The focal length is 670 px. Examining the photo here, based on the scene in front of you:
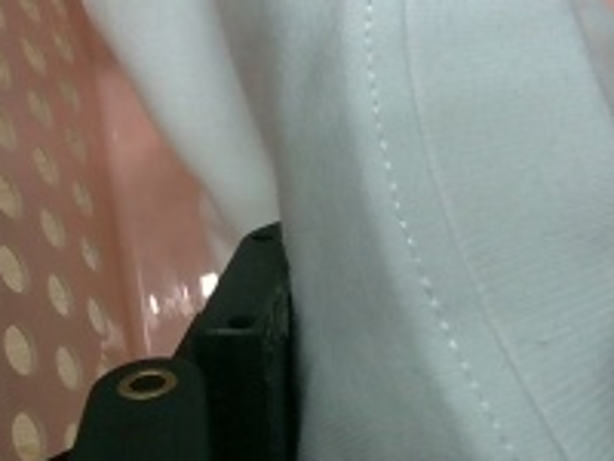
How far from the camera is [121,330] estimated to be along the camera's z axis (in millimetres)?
163

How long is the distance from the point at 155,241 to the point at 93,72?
57mm

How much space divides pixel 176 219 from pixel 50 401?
0.069 metres

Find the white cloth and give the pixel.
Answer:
[471, 210]

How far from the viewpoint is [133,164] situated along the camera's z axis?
0.190m

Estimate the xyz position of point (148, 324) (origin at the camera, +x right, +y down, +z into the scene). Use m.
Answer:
(-0.039, 0.024, 0.171)

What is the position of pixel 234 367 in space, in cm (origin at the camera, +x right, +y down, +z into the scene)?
(-0.8, 1.5, 7.5)

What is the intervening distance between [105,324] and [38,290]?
28 mm

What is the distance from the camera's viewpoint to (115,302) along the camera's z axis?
0.164m

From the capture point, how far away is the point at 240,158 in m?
0.109

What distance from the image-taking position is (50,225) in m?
0.145

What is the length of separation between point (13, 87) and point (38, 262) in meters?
0.040

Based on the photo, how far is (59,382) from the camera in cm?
12.7

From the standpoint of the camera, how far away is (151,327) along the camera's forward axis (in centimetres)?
17.0

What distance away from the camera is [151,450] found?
2.45 inches
